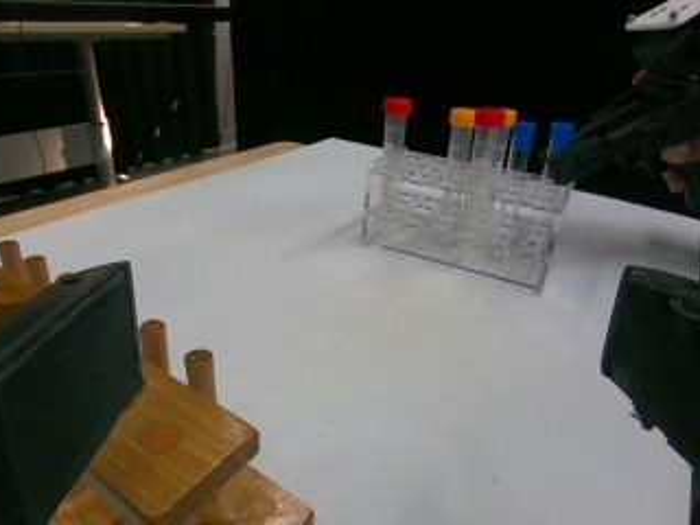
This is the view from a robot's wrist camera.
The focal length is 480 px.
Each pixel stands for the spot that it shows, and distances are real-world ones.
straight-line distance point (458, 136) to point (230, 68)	266 cm
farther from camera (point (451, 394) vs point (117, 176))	Point (117, 176)
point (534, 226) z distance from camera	36 cm
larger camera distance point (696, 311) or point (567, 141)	Point (567, 141)
